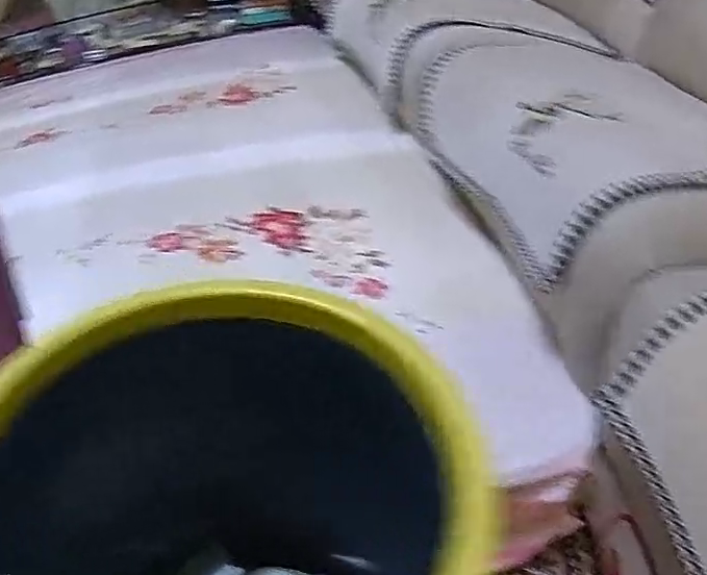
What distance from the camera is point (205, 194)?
4.378ft

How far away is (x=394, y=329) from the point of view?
0.29m

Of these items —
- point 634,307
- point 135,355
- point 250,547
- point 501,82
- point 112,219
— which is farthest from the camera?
point 112,219

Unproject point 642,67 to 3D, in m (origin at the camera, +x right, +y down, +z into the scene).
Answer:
(0.698, -0.531, 1.326)

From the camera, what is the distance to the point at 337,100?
171.3 cm

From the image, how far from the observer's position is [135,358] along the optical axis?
1.014ft

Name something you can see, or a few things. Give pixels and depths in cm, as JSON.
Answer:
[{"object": "round bin", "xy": [462, 420], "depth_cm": 25.4}]

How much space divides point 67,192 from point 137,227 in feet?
0.94

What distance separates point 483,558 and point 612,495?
70.2 centimetres

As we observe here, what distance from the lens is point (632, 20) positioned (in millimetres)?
1384

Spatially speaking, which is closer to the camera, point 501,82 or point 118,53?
point 501,82

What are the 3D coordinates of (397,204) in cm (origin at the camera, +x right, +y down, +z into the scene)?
(9.2, -16.6, 128.4)

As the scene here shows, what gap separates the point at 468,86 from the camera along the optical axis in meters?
1.16

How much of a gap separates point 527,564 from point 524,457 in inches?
8.06

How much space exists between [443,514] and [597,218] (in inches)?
26.21

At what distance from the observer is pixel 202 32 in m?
2.23

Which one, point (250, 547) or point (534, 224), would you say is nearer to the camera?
point (250, 547)

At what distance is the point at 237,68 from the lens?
6.446 feet
